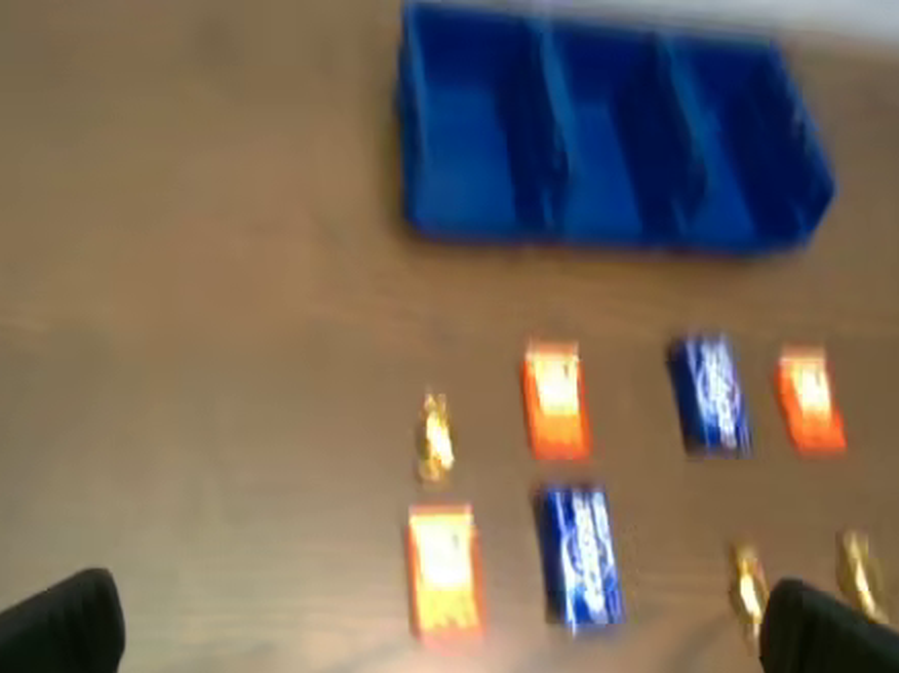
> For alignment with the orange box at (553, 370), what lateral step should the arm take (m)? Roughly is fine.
Close to 0.06 metres to the right.
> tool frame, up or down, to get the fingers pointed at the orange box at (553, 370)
Go down.
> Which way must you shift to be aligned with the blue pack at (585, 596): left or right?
Right, no doubt.
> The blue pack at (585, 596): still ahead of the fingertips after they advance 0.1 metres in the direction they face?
yes
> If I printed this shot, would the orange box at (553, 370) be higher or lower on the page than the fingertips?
The orange box at (553, 370) is higher in the shot.
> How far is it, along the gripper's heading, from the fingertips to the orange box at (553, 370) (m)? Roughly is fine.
Estimated 0.33 metres.
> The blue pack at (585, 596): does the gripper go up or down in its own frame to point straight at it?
The gripper should go down.
